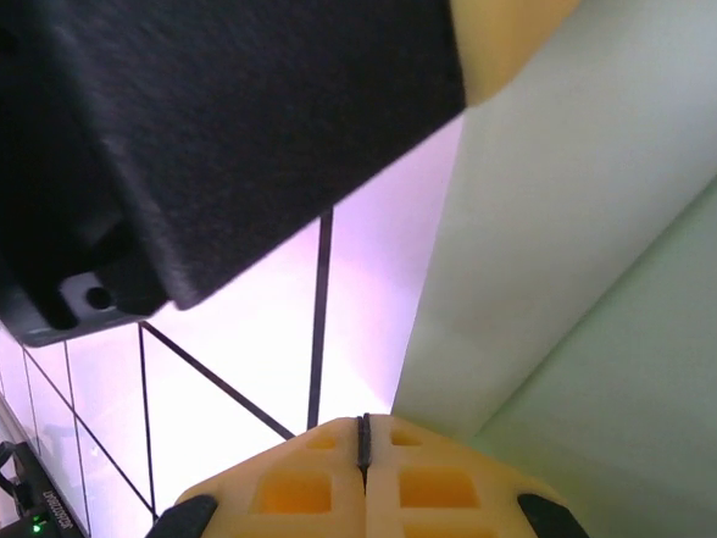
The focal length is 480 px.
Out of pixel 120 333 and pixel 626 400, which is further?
pixel 120 333

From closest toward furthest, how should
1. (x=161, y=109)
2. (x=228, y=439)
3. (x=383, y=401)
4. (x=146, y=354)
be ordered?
(x=161, y=109) < (x=383, y=401) < (x=228, y=439) < (x=146, y=354)

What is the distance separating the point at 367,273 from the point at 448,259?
20mm

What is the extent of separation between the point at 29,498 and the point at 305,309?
40.9cm

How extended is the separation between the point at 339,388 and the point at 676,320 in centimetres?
7.2

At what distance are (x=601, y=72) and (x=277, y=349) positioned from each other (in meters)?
0.10

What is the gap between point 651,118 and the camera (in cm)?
6.2

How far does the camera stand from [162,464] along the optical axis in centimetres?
20.4

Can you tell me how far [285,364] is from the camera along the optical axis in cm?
12.8

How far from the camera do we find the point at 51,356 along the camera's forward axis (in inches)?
11.60

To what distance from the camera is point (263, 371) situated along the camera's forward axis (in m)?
0.14

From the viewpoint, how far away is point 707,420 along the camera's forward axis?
65 mm

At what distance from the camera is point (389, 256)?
3.82 inches

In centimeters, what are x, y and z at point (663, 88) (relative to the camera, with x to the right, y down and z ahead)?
(3.9, -2.3, 6.1)

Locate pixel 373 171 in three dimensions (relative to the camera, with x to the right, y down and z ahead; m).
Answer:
(0.001, -0.009, 0.044)

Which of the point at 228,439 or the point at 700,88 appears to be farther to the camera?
the point at 228,439

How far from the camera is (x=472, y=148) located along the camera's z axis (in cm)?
8.0

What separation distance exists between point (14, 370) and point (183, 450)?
0.30 meters

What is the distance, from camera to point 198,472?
7.09 inches

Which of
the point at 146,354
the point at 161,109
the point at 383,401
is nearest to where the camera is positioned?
the point at 161,109

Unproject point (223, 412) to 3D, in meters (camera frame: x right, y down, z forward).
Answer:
(-0.044, 0.047, 0.157)

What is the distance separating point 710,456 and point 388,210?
63 millimetres

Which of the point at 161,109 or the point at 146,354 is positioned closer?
the point at 161,109
